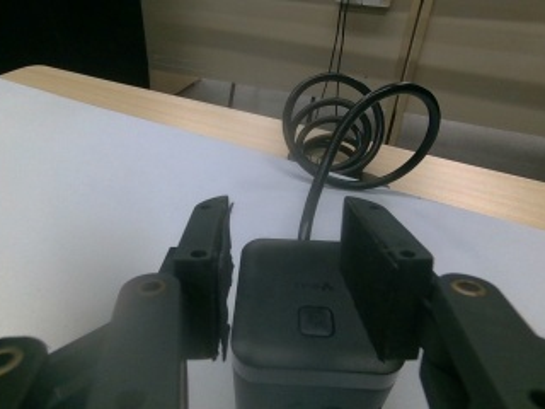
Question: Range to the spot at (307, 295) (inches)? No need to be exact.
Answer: 6 inches

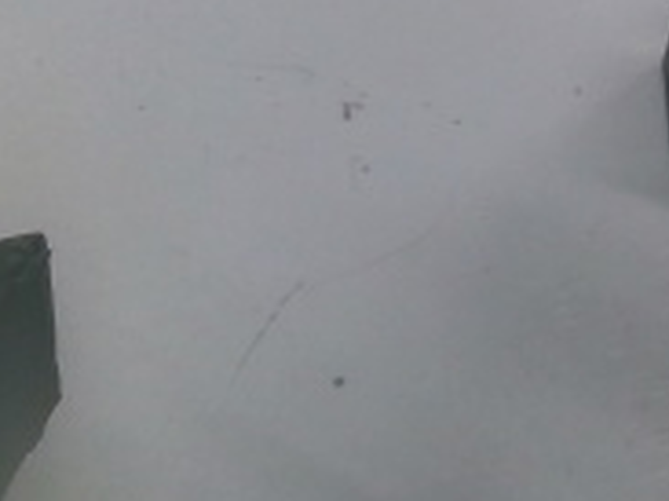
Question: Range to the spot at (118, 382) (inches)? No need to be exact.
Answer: 6 inches

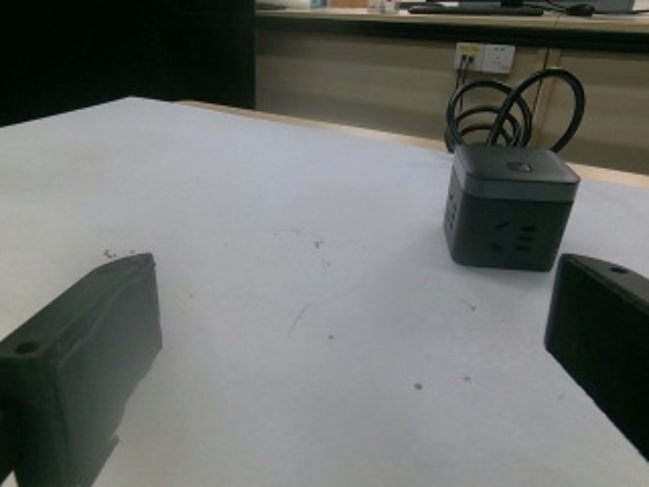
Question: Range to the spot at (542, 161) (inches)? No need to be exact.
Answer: 10 inches

